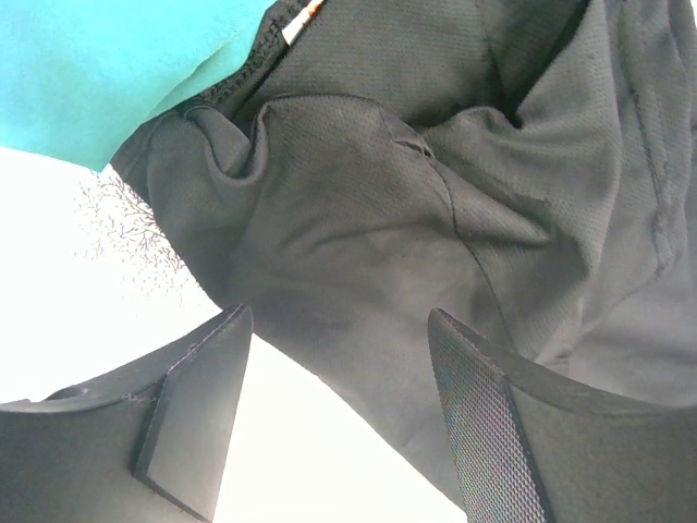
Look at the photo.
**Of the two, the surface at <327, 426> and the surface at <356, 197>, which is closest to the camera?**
surface at <356, 197>

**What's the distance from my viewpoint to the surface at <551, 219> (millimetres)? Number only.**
146

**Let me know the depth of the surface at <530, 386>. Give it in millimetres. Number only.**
79

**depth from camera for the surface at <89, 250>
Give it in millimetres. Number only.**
154

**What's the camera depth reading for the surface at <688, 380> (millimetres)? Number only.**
226

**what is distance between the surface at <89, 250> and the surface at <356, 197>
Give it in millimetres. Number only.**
98

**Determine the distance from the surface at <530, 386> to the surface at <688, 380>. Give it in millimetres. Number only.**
214

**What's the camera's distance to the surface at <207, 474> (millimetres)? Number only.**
105

